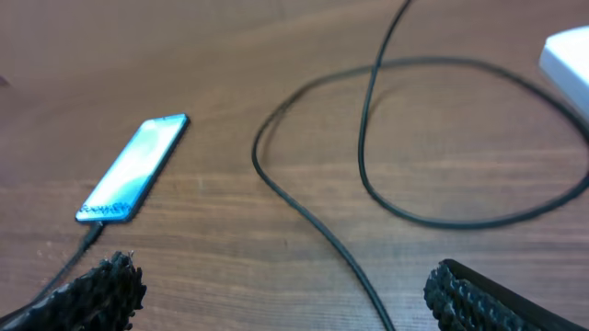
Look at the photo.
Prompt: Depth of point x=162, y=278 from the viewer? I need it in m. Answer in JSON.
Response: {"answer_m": 0.234}

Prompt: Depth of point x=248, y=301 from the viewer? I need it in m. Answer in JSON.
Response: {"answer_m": 0.201}

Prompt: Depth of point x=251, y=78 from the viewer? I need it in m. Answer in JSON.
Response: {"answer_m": 0.418}

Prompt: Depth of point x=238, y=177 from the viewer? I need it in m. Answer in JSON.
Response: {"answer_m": 0.286}

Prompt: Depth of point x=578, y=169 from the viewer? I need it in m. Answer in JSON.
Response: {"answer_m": 0.196}

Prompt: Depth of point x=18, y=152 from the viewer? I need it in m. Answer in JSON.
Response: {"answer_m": 0.482}

